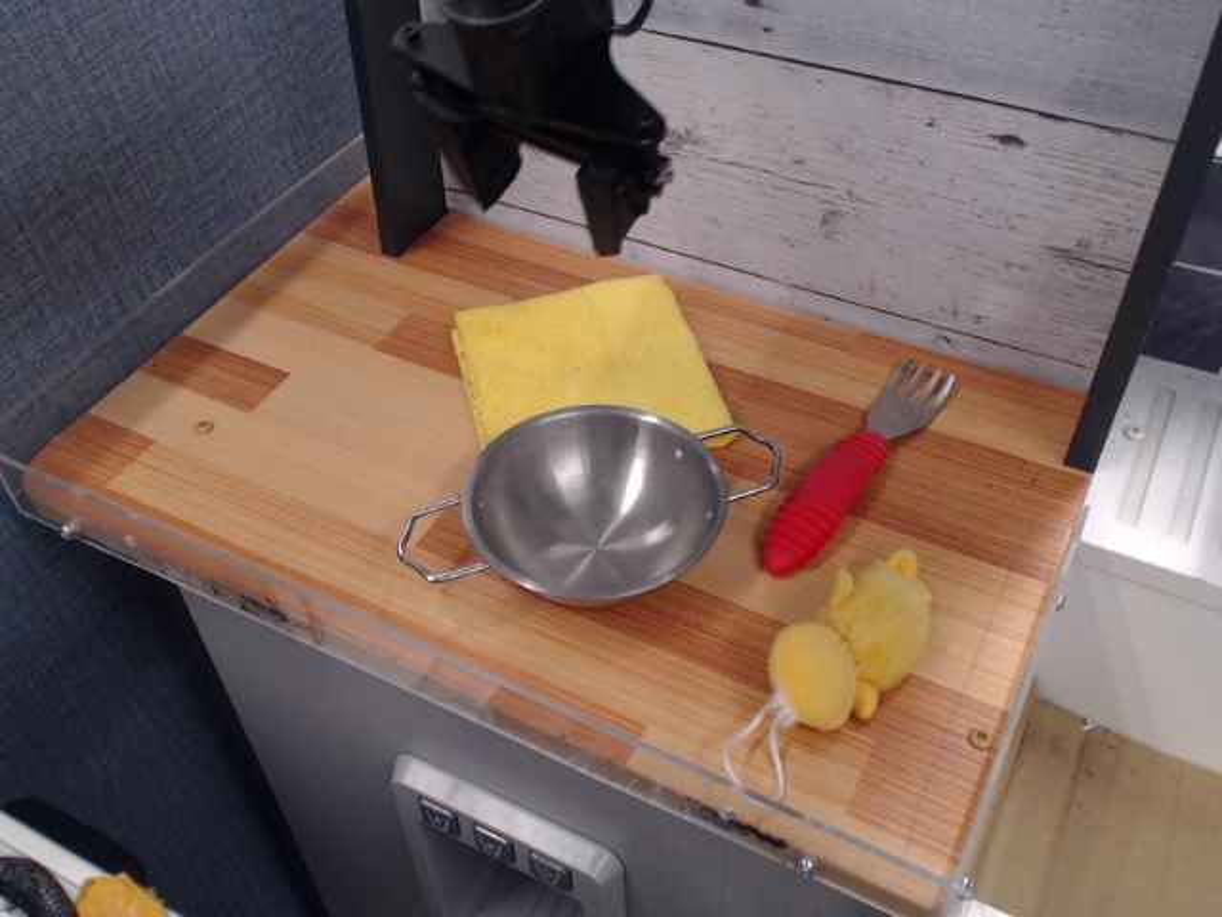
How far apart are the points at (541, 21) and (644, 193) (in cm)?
8.2
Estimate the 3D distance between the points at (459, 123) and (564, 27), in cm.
5.9
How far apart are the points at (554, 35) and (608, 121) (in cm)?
3.1
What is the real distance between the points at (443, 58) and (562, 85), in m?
0.045
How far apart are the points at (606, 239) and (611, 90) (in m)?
0.057
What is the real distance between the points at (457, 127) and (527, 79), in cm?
5.4
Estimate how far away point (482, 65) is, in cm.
36.6
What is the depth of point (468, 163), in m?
0.421
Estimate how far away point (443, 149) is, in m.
0.419
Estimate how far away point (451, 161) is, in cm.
42.4
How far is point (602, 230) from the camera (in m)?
0.406
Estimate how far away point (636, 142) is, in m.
0.369
